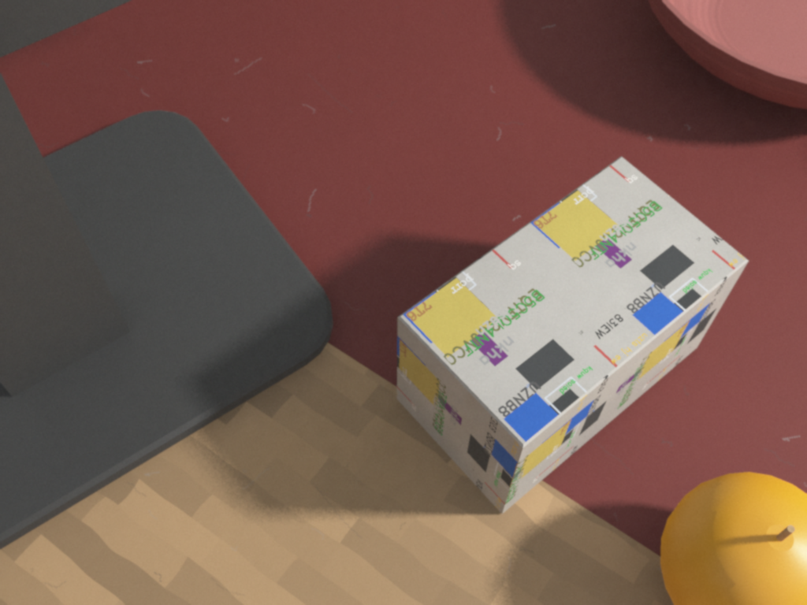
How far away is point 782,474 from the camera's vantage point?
1.284 feet

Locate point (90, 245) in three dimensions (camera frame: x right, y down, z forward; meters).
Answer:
(-0.146, -0.027, 0.435)

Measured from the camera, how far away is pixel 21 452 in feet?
1.253

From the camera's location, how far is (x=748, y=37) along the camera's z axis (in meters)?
0.518

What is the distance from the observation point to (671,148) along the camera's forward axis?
48.2cm

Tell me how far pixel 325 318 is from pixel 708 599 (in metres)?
0.194

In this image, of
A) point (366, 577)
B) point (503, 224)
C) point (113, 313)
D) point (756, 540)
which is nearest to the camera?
point (756, 540)

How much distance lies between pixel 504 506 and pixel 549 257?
101 mm

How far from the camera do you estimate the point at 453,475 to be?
1.277 ft

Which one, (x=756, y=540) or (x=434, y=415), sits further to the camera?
(x=434, y=415)

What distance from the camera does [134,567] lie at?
0.368m

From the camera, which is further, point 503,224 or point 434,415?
point 503,224

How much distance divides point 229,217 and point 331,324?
0.249ft

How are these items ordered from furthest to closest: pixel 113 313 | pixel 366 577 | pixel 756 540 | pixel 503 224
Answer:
pixel 503 224
pixel 113 313
pixel 366 577
pixel 756 540

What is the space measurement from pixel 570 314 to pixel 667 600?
12.1cm

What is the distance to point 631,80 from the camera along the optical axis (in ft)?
1.660

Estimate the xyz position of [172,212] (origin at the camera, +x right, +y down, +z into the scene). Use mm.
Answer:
(-110, -43, 445)

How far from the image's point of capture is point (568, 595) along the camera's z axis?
0.364 meters

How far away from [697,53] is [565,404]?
22.9 cm

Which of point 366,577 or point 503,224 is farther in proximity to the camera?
point 503,224

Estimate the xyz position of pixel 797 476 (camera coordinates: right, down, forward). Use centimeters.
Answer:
(16.6, 7.3, 39.1)

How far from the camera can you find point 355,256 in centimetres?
44.6
